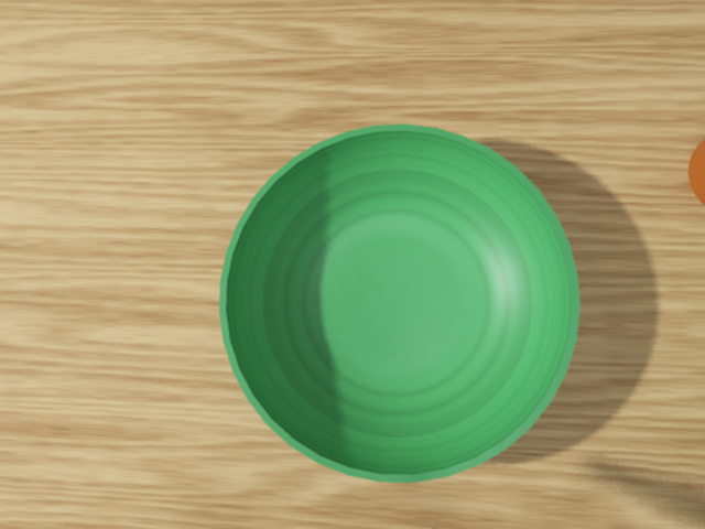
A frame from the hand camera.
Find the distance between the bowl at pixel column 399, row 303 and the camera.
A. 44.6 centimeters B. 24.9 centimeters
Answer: B
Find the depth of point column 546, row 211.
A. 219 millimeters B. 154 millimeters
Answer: A
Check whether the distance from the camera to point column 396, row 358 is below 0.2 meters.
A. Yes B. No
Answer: B
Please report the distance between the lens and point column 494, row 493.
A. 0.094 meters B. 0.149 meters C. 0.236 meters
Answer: C
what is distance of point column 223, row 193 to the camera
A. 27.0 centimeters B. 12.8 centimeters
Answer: A
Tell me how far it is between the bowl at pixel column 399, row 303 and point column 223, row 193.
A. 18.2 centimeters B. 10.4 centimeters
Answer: B
